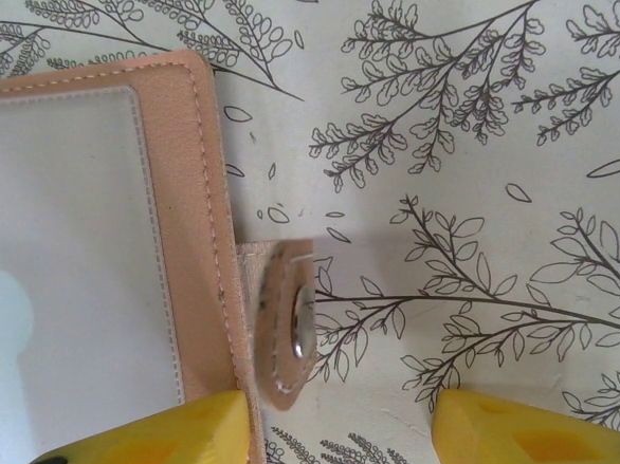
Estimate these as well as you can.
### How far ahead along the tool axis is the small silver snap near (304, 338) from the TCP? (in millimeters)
6mm

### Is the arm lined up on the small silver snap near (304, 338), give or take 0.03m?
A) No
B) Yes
B) Yes

